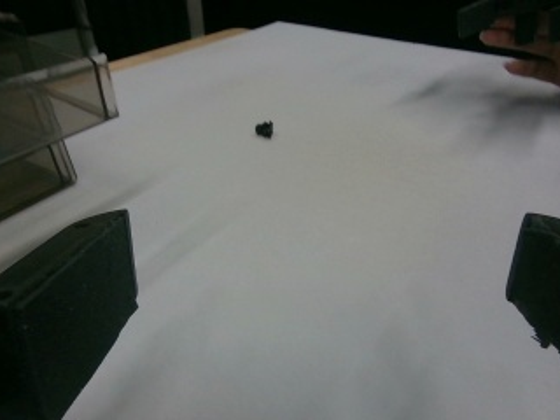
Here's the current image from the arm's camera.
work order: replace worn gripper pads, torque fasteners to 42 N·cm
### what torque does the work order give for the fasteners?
the work order says 42 N·cm.

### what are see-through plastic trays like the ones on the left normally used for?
holding and sorting small items

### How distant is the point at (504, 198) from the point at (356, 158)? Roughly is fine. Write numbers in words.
one hundred seven millimetres

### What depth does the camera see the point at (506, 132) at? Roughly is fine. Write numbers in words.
three hundred thirty-eight millimetres

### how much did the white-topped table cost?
i can't tell what the table cost from a photo.

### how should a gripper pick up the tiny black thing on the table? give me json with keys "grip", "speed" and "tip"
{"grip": "light pinch", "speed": "slow", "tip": "centre the jaws over it and close gently so it doesn't flick away"}

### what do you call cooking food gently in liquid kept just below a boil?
simmering

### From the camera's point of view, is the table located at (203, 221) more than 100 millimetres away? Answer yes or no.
yes

